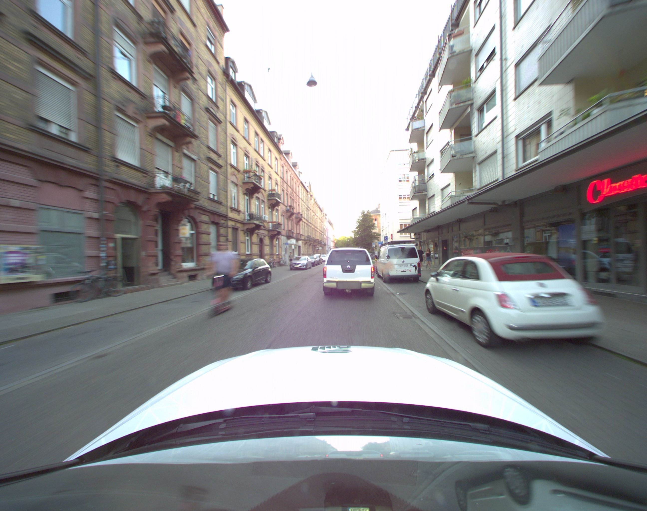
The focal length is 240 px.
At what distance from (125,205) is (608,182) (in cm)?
1760

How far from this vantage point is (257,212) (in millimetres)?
25300

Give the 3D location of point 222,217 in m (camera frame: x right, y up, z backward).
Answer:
(-7.77, 2.69, -17.87)

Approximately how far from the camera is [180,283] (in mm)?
12682

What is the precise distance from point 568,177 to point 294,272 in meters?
17.9

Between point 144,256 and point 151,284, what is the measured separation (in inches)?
49.9

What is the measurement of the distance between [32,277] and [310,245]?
49939 mm

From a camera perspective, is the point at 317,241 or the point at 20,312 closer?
the point at 20,312

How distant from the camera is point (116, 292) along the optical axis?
9187 mm

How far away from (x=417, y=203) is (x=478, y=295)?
68.6ft

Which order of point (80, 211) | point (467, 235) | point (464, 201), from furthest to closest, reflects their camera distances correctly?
point (467, 235)
point (464, 201)
point (80, 211)

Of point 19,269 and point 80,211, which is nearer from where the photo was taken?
point 19,269

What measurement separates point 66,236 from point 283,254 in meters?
25.6

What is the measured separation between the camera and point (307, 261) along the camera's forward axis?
1005 inches

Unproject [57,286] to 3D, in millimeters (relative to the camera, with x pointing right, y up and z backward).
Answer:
(-8620, -1013, -7719)

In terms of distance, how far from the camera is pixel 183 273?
1326cm

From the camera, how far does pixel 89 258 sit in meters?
8.73

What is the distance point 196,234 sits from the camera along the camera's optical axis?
1483 centimetres

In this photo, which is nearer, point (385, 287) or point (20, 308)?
point (20, 308)

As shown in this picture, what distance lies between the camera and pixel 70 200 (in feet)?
26.9

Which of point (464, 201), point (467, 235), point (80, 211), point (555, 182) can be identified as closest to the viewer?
point (555, 182)

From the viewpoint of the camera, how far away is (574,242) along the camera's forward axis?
24.6 feet

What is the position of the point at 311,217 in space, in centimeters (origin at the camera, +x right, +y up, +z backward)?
(-410, 889, -5948)
